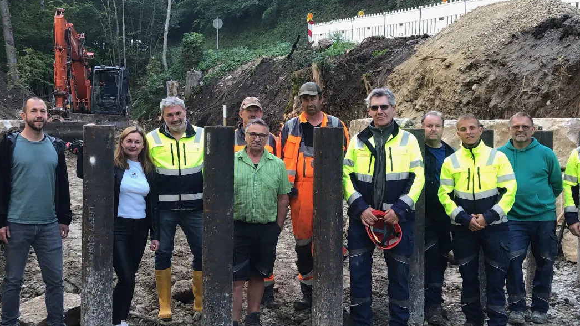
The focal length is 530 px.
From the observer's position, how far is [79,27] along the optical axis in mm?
31100

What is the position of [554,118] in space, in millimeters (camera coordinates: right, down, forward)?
(3411, -586, 7160)

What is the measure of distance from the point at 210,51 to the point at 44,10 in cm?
920

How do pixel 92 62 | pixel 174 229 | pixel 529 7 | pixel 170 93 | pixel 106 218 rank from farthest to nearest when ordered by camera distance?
pixel 92 62 > pixel 170 93 > pixel 529 7 > pixel 174 229 > pixel 106 218

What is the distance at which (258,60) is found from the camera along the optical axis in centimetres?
2145

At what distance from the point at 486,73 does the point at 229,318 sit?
6.63 meters

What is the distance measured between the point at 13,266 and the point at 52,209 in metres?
0.46

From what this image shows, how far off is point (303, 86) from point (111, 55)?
30.2 metres

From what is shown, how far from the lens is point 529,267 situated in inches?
206

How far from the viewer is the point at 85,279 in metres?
3.48

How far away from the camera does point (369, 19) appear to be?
15876 millimetres

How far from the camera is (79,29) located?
102 ft

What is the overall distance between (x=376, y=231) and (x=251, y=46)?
108ft

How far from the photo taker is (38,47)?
2748 centimetres

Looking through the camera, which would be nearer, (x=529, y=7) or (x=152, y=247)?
(x=152, y=247)

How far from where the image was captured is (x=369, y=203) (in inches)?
155

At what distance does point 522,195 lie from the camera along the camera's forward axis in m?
4.50

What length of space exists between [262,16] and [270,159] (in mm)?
36960

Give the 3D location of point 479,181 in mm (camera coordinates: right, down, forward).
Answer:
(1402, 134, 4075)

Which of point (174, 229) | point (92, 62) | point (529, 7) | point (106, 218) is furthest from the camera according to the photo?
point (92, 62)

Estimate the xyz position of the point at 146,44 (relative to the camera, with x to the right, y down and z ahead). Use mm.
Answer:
(-9161, -7612, 33258)

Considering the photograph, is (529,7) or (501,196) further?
(529,7)

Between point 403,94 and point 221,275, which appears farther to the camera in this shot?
point 403,94
